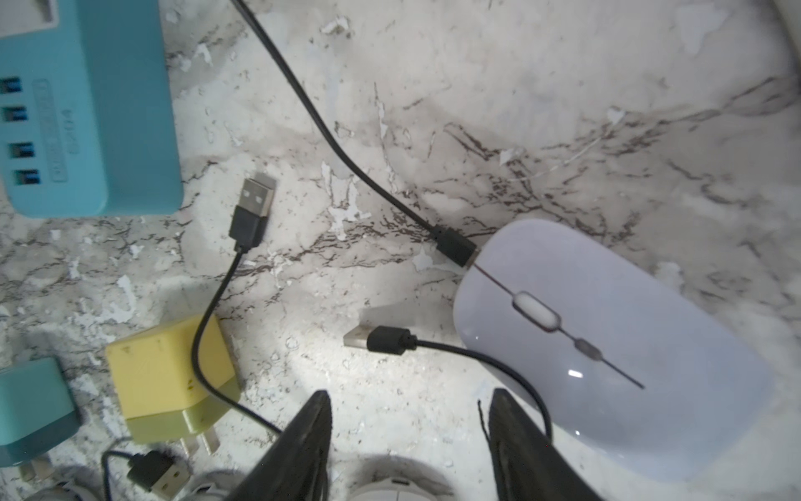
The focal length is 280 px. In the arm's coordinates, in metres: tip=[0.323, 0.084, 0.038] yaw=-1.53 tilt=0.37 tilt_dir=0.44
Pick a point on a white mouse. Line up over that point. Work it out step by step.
White mouse: pixel (643, 376)
Spot straight below the gripper: (414, 361)
Offset right in the image ≈ 0.076 m
Offset up in the image ≈ 0.014 m (measured parallel to the ground, though from here the point appears below the landing spot)
Image right, in the arm's axes = (cos(yaw), sin(yaw)) = (cos(-1.53), sin(-1.53)) = (0.041, -0.999)
Image up, in the arm's axes = (-sin(yaw), cos(yaw)) = (0.999, 0.041)
Move = offset right · image right + offset up · image up = 0.076 · (0.041, -0.999) + 0.014 · (0.999, 0.041) = (0.017, -0.075) m
New position = tip + move = (0.323, 0.084) + (0.017, -0.075) = (0.340, 0.009) m
Distance to move = √(0.017² + (-0.075)²) = 0.077 m
Lined up before moving (within 0.02 m)? 0.077 ≥ 0.02, so no
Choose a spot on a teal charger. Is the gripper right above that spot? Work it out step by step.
Teal charger: pixel (87, 129)
Spot straight below the gripper: (414, 361)
Offset right in the image ≈ -0.116 m
Offset up in the image ≈ 0.089 m
Image right, in the arm's axes = (cos(yaw), sin(yaw)) = (cos(-1.53), sin(-1.53)) = (0.041, -0.999)
Image up, in the arm's axes = (-sin(yaw), cos(yaw)) = (0.999, 0.041)
Move = offset right · image right + offset up · image up = -0.116 · (0.041, -0.999) + 0.089 · (0.999, 0.041) = (0.084, 0.120) m
New position = tip + move = (0.323, 0.084) + (0.084, 0.120) = (0.407, 0.204) m
Distance to move = √(0.084² + 0.120²) = 0.146 m
Lined up (within 0.02 m)? 0.146 ≥ 0.02, so no
